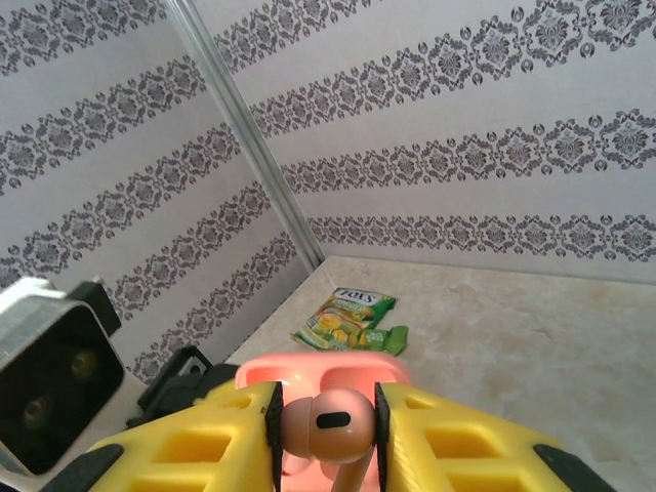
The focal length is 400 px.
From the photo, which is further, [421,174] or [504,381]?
[421,174]

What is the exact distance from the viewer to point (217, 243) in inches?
32.21

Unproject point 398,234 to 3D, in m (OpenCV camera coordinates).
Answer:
(0.133, -0.031, 0.771)

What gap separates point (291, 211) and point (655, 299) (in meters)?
0.664

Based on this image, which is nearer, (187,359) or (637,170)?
(187,359)

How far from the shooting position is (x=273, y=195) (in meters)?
0.894

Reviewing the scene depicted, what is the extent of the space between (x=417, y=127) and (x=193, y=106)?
432mm

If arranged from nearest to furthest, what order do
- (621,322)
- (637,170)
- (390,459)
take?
(390,459), (637,170), (621,322)

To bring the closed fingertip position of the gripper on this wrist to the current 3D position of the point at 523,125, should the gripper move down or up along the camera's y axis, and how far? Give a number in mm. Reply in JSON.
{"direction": "up", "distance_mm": 192}

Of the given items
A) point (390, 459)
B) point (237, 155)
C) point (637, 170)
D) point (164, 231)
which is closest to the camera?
point (390, 459)

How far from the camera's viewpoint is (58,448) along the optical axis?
123mm

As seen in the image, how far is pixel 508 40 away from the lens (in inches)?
17.90

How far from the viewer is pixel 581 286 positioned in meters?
0.564

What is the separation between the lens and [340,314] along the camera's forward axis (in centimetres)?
70.5

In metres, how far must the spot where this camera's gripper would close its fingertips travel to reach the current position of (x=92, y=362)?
0.091

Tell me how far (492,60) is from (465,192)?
19.5 centimetres

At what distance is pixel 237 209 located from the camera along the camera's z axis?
0.844m

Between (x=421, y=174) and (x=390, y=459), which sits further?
(x=421, y=174)

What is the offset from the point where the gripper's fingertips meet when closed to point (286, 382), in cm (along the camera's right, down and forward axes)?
(-1.4, 0.7, 3.7)

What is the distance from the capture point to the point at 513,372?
500mm

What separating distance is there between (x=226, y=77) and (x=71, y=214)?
38.0 centimetres

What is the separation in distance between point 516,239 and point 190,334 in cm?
61.2

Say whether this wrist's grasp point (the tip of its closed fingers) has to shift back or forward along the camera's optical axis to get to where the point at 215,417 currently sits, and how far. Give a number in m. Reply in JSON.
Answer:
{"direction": "back", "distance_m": 0.021}

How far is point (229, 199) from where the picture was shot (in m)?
0.829

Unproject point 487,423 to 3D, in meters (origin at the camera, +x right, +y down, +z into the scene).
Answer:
(0.027, 0.030, 0.069)

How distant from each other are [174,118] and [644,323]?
78.6 centimetres

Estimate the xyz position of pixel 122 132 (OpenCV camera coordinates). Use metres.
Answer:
(-0.350, -0.200, 0.680)
